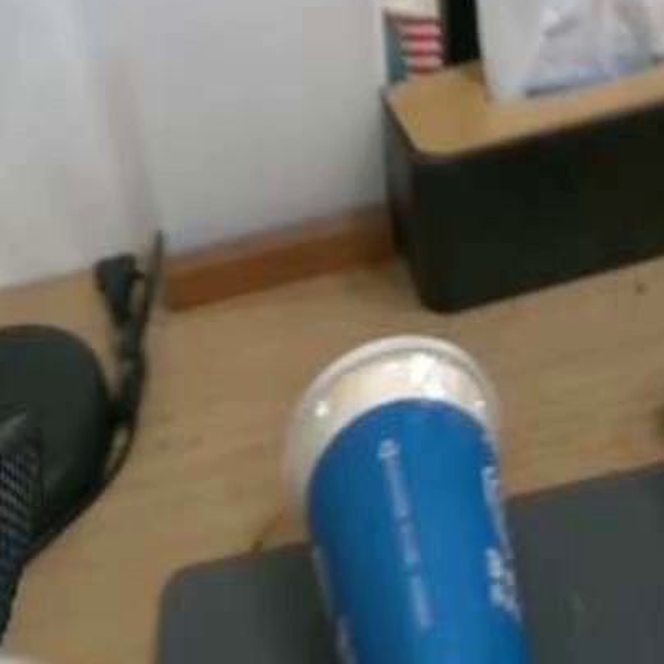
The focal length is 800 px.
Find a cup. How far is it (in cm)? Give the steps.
Pixel: (419, 581)
Edges: (323, 603), (515, 573)
Apparent span = √((515 − 323)² + (603 − 573)²) = 194 px
Physical span ≈ 6.8 cm
Distance from the camera = focal length × physical span ÷ apparent span = 800 × 6.8 ÷ 194 = 28.0 cm
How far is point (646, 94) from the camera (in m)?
0.43
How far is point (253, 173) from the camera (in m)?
0.51
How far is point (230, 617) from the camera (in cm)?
35.8
